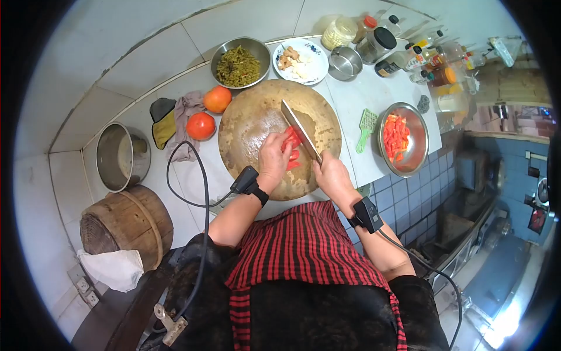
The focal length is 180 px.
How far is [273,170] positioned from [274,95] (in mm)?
233

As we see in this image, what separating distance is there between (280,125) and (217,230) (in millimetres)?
337

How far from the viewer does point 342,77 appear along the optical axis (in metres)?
0.534

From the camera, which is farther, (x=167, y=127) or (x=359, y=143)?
(x=359, y=143)

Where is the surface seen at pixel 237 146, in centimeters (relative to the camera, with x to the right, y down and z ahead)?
(-14.6, -8.5, 50.9)

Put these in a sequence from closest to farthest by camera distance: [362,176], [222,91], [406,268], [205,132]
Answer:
[406,268] < [222,91] < [205,132] < [362,176]

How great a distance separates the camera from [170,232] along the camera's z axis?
54.8 cm

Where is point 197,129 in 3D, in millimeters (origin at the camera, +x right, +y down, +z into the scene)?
(-268, -138, 474)

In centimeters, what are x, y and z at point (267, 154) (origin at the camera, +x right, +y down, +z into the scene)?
(-4.9, -5.2, 43.9)

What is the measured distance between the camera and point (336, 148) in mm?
543

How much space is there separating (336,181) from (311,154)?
180mm

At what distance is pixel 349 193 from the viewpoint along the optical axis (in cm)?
36.6

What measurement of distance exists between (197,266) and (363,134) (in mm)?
635

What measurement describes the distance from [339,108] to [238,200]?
460 millimetres

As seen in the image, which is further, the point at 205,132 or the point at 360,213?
the point at 205,132

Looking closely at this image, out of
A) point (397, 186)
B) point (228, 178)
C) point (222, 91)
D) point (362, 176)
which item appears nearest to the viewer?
point (222, 91)

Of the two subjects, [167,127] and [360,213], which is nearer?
[360,213]

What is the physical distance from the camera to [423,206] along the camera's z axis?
1.677m

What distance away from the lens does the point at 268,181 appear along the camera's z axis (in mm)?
447

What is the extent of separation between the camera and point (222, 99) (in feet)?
1.491

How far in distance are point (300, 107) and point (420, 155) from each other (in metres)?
0.559

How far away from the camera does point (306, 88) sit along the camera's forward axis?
0.504 meters

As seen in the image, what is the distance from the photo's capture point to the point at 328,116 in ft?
1.717
